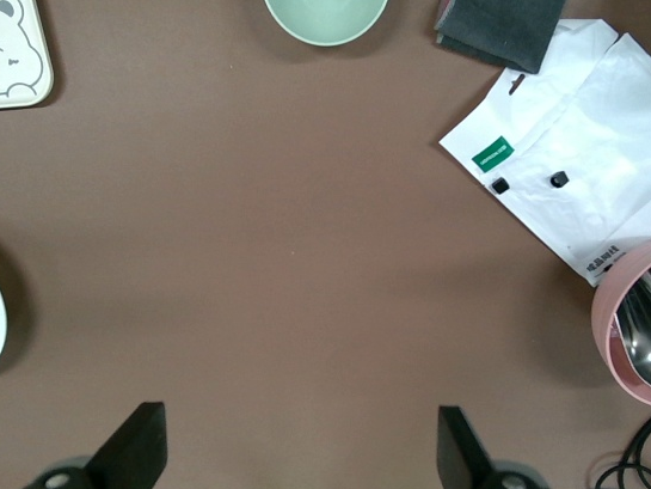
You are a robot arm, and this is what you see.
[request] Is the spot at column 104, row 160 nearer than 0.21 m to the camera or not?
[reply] nope
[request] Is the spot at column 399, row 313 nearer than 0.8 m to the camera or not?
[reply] yep
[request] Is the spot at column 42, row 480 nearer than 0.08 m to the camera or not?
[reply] nope
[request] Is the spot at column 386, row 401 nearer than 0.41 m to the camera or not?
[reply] nope
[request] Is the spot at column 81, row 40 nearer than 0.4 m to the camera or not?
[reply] nope
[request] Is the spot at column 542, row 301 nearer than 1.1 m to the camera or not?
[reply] yep
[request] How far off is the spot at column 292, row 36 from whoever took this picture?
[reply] roughly 0.478 m
